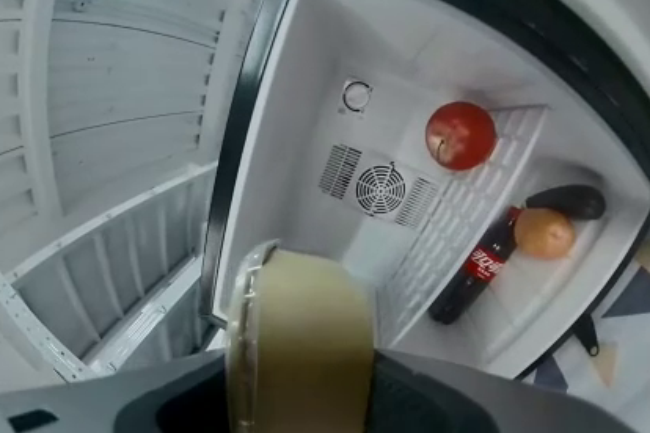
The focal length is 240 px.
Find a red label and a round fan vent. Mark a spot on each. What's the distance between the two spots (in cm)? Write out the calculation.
Red label: pixel (479, 264), depth ~ 33.6 cm
Round fan vent: pixel (380, 192), depth ~ 37.2 cm
Offset across the image ~ 20.1 cm
Depth offset = 37.2 - 33.6 = 3.6 cm
Total distance = sqrt(offset across the image**2 + depth offset**2) = sqrt(20.1**2 + 3.6**2) = 20.4 cm
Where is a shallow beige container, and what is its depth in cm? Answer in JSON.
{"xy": [305, 363], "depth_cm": 7.3}
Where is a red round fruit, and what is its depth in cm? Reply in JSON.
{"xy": [462, 134], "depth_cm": 21.4}
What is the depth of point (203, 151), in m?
2.695
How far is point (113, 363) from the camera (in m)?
0.383
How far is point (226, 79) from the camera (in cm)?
227.7
